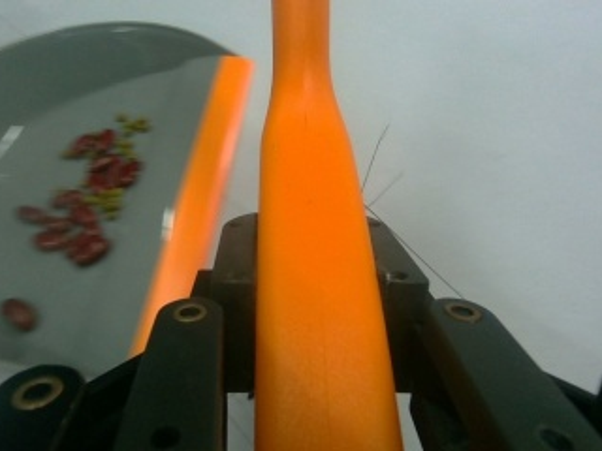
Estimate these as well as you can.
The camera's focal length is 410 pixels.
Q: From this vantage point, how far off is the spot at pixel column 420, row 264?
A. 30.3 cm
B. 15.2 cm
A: B
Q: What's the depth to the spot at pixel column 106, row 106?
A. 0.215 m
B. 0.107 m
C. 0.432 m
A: A
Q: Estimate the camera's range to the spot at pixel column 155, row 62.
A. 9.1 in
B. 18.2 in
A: A
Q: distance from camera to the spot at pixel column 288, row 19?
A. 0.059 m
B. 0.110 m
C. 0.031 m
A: B
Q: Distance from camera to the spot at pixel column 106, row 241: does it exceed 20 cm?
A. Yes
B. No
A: B
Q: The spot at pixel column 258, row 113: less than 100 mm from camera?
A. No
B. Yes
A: A
